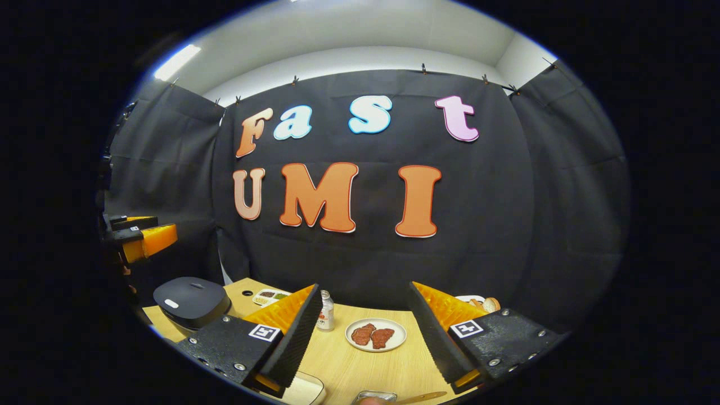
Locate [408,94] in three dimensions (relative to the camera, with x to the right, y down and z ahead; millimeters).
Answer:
(227, -620, 701)

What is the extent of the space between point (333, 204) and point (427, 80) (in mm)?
889

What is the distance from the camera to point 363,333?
479mm

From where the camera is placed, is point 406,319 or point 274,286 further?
point 274,286

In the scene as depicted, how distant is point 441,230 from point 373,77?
0.931m

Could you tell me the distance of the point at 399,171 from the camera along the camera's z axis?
71.9 cm

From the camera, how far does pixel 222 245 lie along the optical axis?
3.327ft

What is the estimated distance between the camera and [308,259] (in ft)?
2.650

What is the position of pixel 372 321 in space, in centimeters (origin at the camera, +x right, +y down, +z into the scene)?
(4.0, 49.4, 55.4)

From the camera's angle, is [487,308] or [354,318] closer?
[487,308]

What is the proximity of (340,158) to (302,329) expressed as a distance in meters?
0.760

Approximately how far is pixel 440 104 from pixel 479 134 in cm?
24.9

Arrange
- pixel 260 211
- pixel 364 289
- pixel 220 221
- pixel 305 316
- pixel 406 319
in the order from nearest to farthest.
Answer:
pixel 305 316
pixel 406 319
pixel 364 289
pixel 260 211
pixel 220 221

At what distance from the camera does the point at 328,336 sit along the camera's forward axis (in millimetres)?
467

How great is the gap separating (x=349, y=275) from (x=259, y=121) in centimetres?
113.0

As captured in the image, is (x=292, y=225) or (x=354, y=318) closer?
(x=354, y=318)

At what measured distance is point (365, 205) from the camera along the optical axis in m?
0.744

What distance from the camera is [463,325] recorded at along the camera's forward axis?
0.061 m

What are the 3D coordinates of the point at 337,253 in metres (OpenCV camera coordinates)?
(-0.105, 0.238, 0.775)

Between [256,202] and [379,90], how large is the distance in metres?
0.931

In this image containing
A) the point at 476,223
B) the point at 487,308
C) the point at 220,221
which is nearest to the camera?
the point at 487,308

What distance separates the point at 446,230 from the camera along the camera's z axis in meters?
0.688

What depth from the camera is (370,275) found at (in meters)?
0.748
